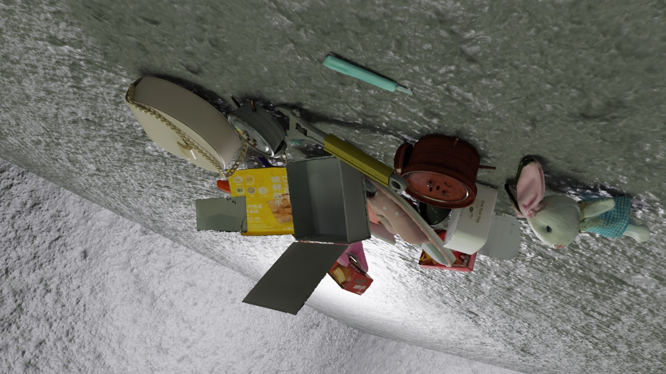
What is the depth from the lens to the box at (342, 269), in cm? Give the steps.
Edges: (218, 180), (360, 295)
True size parallel to the image plane: about 33.0 cm
Size in pixels = sqrt((360 - 218)^2 + (295 - 180)^2) = 183 px
Focal length: about 480 px
Distance = focal length * true size / size in pixels = 480 * 33.0 / 183 = 86.6 cm
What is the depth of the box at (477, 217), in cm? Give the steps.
Edges: (443, 240), (520, 240)
True size parallel to the image plane: about 13.3 cm
Size in pixels = 520 - 443 = 77 px
Distance = focal length * true size / size in pixels = 480 * 13.3 / 77 = 82.9 cm
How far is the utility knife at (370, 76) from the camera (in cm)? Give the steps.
Edges: (325, 56), (411, 94)
True size parallel to the image plane: about 12.5 cm
Size in pixels = sqrt((411 - 325)^2 + (94 - 56)^2) = 94 px
Distance = focal length * true size / size in pixels = 480 * 12.5 / 94 = 63.8 cm
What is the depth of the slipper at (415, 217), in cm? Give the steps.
Edges: (373, 178), (443, 264)
True size parallel to the image plane: about 21.7 cm
Size in pixels = sqrt((443 - 373)^2 + (264 - 178)^2) = 111 px
Distance = focal length * true size / size in pixels = 480 * 21.7 / 111 = 93.8 cm
